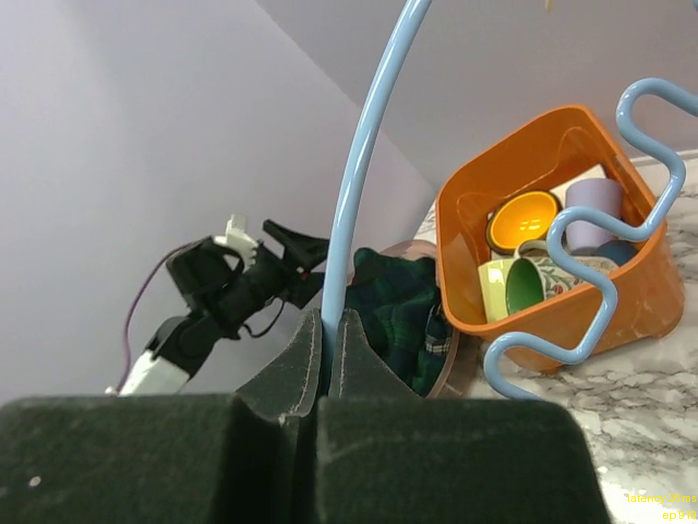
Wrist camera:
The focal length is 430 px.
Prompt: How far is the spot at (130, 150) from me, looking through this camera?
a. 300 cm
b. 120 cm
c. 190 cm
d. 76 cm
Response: d

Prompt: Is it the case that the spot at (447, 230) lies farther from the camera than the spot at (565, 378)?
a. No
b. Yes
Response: b

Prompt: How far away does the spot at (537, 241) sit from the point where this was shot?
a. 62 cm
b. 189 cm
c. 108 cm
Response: a

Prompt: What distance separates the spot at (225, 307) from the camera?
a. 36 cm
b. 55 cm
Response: b

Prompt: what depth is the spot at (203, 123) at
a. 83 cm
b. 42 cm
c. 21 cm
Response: a

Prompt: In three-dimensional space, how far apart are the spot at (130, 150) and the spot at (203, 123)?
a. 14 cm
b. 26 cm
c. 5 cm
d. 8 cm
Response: a

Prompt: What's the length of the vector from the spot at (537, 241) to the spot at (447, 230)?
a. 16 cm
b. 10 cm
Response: a

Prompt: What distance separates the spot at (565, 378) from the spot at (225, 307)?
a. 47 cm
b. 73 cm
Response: a

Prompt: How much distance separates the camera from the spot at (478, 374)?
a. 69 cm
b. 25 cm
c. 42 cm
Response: a

